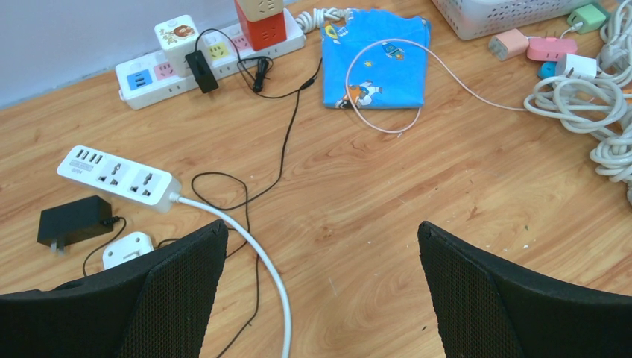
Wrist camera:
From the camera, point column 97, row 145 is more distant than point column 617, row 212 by 6.5 centimeters.
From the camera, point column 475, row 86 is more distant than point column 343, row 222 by 9.4 centimeters.
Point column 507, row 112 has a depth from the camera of 48.9 centimeters.
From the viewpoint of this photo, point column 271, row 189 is 44.2 centimeters away.
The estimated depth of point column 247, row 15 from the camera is 45.2 centimeters.
